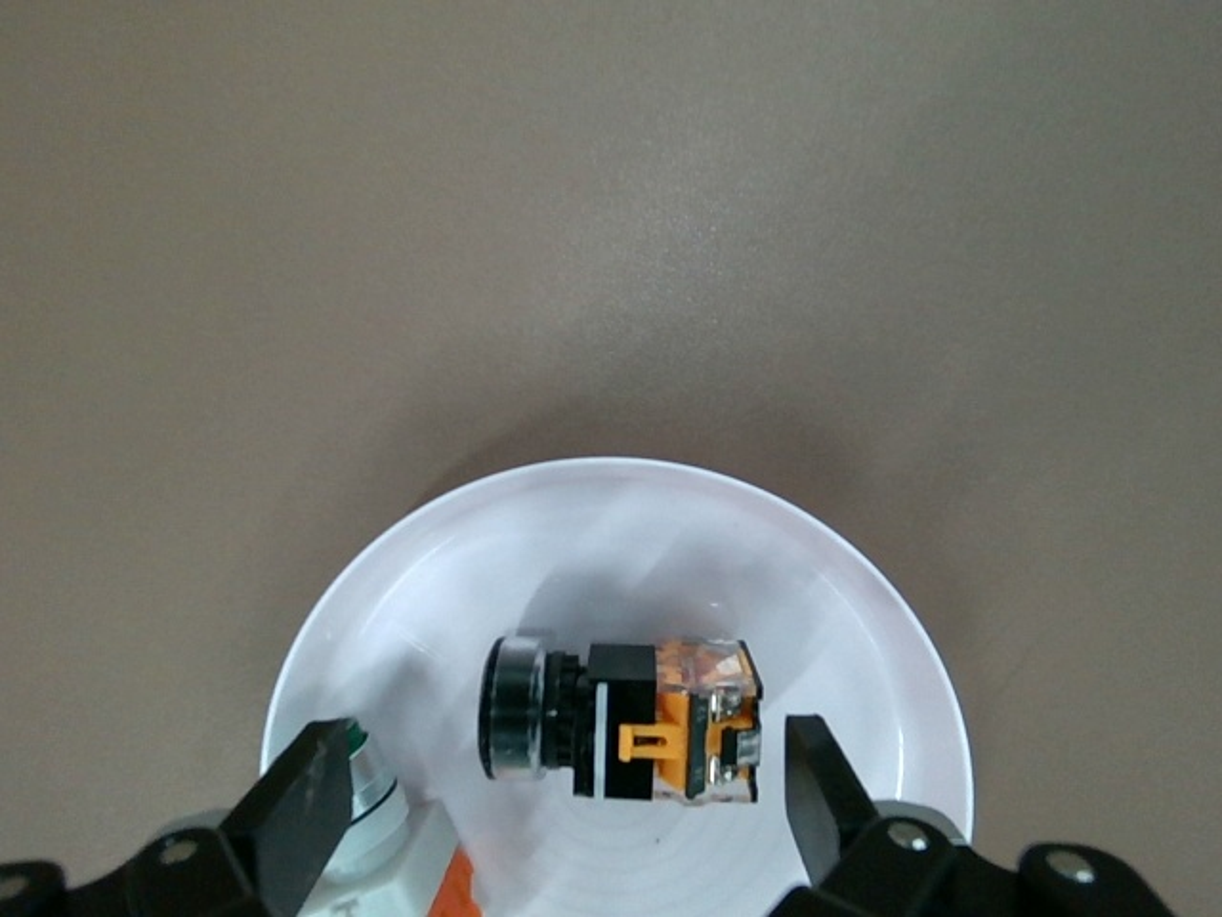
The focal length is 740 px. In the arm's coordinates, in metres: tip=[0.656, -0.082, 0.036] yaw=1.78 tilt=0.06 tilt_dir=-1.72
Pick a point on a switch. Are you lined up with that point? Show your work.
Switch: pixel (621, 717)
Going straight down, the gripper lands at: (573, 702)
Offset right in the image ~ 0.012 m
Offset up in the image ~ -0.002 m
Image right, in the arm's axes = (cos(yaw), sin(yaw)) = (cos(1.78), sin(1.78)) = (-0.208, 0.978)
Image up, in the arm's axes = (-sin(yaw), cos(yaw)) = (-0.978, -0.208)
Move = offset right * image right + offset up * image up = 0.012 * (-0.208, 0.978) + (-0.002) * (-0.978, -0.208) = (-0.001, 0.012) m
Target = tip + move = (0.656, -0.082) + (-0.001, 0.012) = (0.655, -0.070) m
Distance to move = sqrt((-0.001)**2 + 0.012**2) = 0.012 m
Lined up (within 0.02 m)? 0.012 < 0.02, so yes
